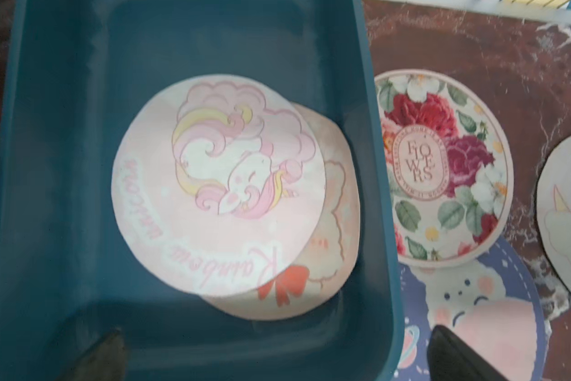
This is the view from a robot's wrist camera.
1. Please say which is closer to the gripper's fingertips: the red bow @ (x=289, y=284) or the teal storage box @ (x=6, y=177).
red bow
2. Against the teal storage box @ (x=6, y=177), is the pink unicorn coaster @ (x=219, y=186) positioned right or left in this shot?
right
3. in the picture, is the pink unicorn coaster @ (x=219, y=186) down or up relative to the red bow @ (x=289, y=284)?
up
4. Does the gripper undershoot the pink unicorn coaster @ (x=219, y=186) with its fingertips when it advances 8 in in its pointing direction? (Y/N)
N
